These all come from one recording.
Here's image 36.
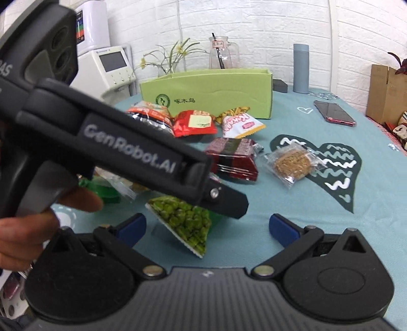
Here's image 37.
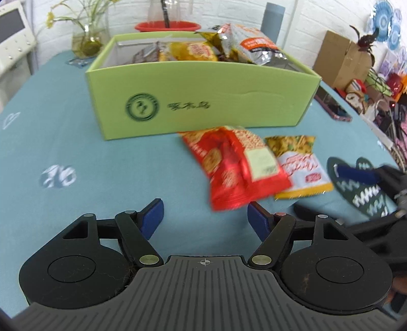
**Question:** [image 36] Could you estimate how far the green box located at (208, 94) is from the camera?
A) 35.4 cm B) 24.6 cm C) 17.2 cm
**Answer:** A

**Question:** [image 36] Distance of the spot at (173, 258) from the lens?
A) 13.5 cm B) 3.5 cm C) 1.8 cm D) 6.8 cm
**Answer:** A

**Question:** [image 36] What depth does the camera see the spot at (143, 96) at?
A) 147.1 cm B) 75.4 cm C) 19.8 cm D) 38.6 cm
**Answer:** D

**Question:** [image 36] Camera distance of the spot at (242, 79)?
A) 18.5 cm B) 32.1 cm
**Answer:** B

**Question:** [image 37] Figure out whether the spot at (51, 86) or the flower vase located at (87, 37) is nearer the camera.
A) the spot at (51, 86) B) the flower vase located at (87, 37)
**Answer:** A

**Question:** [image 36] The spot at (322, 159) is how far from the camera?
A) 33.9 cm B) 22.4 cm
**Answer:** B

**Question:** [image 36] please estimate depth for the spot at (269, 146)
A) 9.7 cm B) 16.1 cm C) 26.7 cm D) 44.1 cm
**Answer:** C

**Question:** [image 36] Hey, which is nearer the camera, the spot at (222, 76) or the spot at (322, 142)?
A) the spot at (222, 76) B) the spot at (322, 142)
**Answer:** B

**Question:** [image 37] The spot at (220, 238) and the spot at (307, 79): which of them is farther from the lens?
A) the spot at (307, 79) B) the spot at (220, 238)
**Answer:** A

